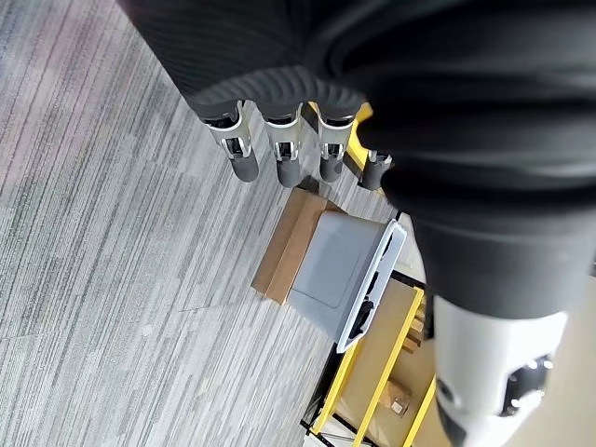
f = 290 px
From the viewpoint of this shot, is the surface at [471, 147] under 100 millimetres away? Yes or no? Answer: yes
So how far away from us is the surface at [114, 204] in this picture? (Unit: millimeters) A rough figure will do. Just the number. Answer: 596
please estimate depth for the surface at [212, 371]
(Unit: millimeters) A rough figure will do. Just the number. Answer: 1124
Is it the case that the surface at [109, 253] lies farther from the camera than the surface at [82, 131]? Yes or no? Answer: yes
